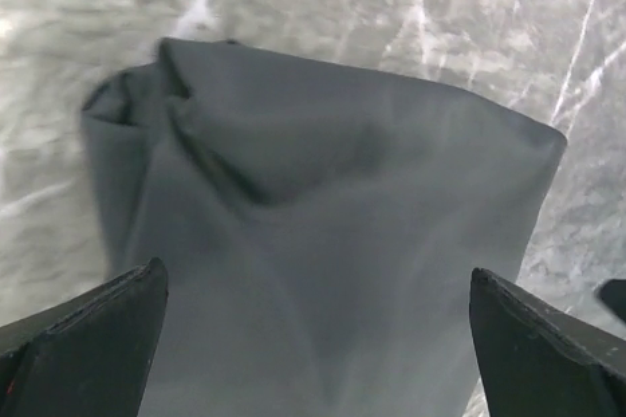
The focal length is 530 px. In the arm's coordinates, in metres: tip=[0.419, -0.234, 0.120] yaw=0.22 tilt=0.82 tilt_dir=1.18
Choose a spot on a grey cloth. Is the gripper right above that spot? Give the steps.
Grey cloth: pixel (319, 204)
Going straight down, the gripper lands at: (220, 216)
Error right in the picture ~ 0.046 m
Error up in the picture ~ 0.000 m
Picture right, in the arm's axes = (cos(yaw), sin(yaw)) = (cos(0.22), sin(0.22)) = (0.976, 0.218)
Picture up, in the arm's axes = (-sin(yaw), cos(yaw)) = (-0.218, 0.976)
Move = error right * picture right + error up * picture up = 0.046 * (0.976, 0.218) + 0.000 * (-0.218, 0.976) = (0.045, 0.010) m
Target = tip + move = (0.419, -0.234) + (0.045, 0.010) = (0.464, -0.224) m
Distance to move = sqrt(0.045**2 + 0.010**2) = 0.046 m
Lined up (within 0.02 m)? 0.046 >= 0.02, so no
